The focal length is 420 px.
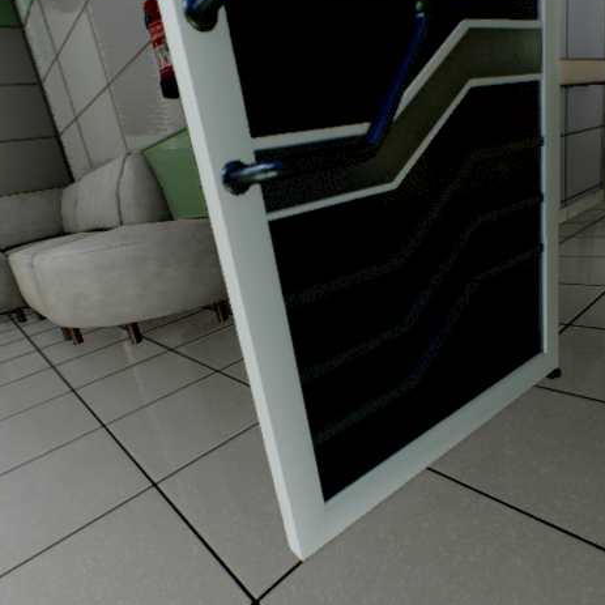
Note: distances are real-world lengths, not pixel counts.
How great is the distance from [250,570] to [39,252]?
8.09 feet

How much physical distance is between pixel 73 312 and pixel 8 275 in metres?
1.59

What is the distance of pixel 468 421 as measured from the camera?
1.10m

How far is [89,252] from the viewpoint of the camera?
7.24 ft

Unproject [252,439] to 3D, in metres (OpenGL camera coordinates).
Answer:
(-0.16, -0.43, -1.27)

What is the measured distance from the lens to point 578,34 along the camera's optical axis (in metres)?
3.28

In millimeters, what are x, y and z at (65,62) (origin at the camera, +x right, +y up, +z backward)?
(-2002, 2017, -3489)

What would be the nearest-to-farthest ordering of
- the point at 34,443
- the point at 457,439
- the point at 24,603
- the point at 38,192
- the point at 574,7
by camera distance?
1. the point at 24,603
2. the point at 457,439
3. the point at 34,443
4. the point at 574,7
5. the point at 38,192

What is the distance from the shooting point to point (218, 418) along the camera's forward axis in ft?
4.67

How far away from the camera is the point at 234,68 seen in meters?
0.61

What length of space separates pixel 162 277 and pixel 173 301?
5.6 inches

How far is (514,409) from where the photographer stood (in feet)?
3.95

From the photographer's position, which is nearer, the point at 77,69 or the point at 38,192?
the point at 77,69

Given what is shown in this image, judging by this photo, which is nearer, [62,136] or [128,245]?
[128,245]

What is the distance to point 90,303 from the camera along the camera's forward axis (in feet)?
7.46

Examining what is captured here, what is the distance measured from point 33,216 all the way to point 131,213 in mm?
2000

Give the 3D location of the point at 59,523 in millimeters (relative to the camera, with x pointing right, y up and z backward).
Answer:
(-640, -581, -1048)

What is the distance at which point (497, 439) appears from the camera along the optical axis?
3.58 feet

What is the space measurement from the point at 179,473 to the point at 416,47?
1.15 metres

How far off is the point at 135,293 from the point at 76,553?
1493 millimetres

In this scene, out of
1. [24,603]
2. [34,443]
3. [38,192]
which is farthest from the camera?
[38,192]

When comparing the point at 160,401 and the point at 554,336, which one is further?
the point at 160,401

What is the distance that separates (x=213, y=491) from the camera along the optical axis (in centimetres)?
107
